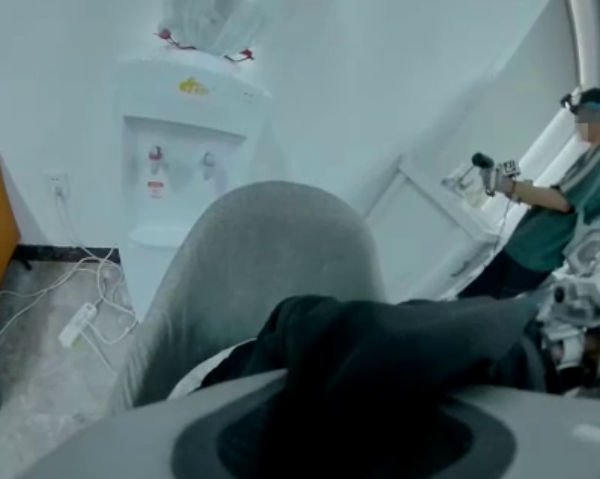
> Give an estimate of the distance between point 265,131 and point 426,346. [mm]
Around 813mm.
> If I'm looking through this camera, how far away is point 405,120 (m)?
Around 0.913m.
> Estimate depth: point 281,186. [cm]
Around 30.1cm.
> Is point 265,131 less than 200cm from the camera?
Yep.
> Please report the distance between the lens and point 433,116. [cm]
Around 94.4cm.
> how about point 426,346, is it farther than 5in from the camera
Nope.
